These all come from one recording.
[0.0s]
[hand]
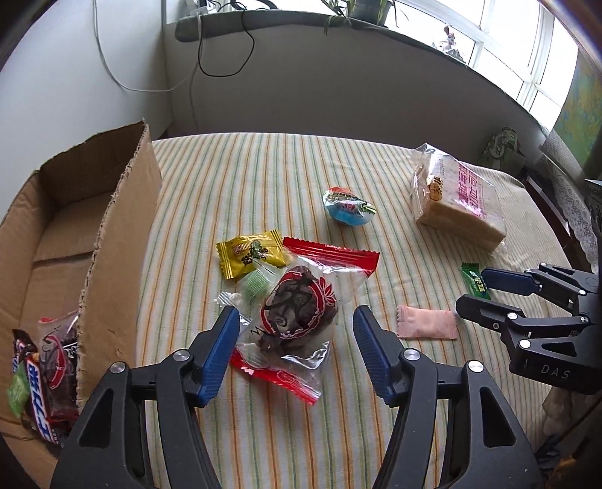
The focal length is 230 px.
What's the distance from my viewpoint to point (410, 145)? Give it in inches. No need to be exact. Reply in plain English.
Roughly 25 inches from the viewpoint.
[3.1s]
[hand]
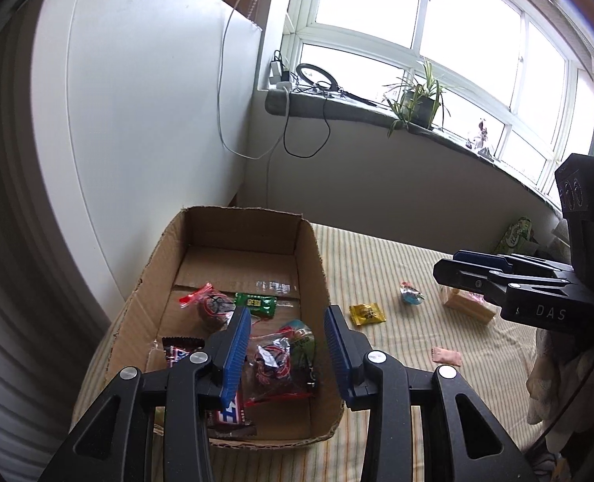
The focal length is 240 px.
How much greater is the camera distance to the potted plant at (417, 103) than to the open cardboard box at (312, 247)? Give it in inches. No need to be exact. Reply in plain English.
About 12 inches further away.
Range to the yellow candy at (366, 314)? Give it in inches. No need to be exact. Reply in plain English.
10 inches, roughly.
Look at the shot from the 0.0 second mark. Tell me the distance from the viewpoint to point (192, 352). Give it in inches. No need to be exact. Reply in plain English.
Depth: 3 inches.
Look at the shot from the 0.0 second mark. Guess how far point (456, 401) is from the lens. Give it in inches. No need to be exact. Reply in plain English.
Roughly 2 inches.
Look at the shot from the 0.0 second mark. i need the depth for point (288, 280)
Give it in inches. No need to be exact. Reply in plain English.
Around 4 inches.
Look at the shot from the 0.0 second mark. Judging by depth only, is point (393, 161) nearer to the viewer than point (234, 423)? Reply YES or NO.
NO
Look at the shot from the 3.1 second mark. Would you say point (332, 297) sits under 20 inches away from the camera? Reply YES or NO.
YES
